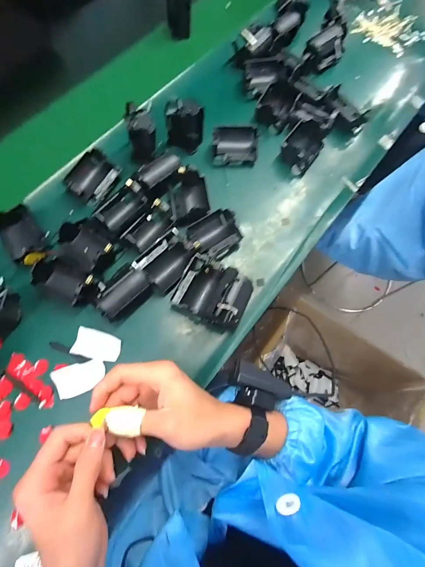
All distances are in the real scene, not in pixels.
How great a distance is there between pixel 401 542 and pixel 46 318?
39.2 centimetres

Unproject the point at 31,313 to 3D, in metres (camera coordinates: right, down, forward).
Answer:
(-0.227, 0.038, 0.366)

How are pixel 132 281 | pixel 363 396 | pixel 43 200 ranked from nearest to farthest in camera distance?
pixel 132 281 < pixel 43 200 < pixel 363 396

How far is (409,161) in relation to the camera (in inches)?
26.94

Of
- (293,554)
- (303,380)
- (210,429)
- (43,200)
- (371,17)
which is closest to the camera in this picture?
(293,554)

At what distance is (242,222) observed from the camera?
0.43m

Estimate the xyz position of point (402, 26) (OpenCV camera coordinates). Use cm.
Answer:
(39.0, -52.7, 59.8)

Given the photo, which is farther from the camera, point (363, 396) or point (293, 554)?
point (363, 396)

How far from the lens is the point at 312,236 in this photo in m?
0.43

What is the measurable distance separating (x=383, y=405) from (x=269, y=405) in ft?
2.02

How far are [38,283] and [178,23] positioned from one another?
1.761 ft

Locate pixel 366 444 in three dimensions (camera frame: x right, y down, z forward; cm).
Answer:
(17.1, 17.8, 32.3)

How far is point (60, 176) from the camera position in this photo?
39.9 centimetres

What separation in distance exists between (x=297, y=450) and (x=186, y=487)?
21.8cm

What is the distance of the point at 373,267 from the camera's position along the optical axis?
2.396ft

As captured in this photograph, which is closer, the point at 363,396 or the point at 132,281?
the point at 132,281

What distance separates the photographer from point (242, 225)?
0.43 m

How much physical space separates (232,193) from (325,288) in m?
0.90

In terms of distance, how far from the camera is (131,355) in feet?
1.21

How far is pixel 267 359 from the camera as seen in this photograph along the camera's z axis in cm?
75.8

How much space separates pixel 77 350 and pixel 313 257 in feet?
3.37

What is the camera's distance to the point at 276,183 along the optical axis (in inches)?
18.27
